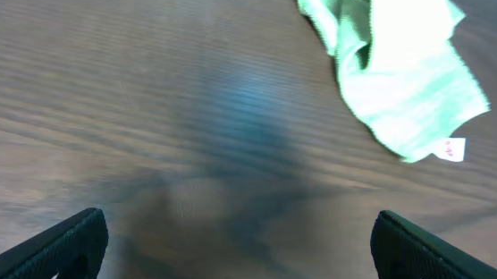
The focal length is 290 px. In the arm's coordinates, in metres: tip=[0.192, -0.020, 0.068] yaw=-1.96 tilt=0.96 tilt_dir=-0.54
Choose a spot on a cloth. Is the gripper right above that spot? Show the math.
Cloth: pixel (380, 9)
Where the gripper would land: (203, 245)
Offset right in the image ≈ 0.118 m
Offset up in the image ≈ 0.164 m
Image right, in the arm's axes = (cos(yaw), sin(yaw)) = (cos(-1.96), sin(-1.96)) = (-0.379, -0.925)
Image up, in the arm's axes = (-sin(yaw), cos(yaw)) = (0.925, -0.379)
Move = offset right × image right + offset up × image up = 0.118 × (-0.379, -0.925) + 0.164 × (0.925, -0.379) = (0.107, -0.171) m
Goal = tip + move = (0.192, -0.020) + (0.107, -0.171) = (0.299, -0.191) m
Length of the move = √(0.107² + (-0.171)²) = 0.202 m
Lined up (within 0.02 m)? 0.202 ≥ 0.02, so no
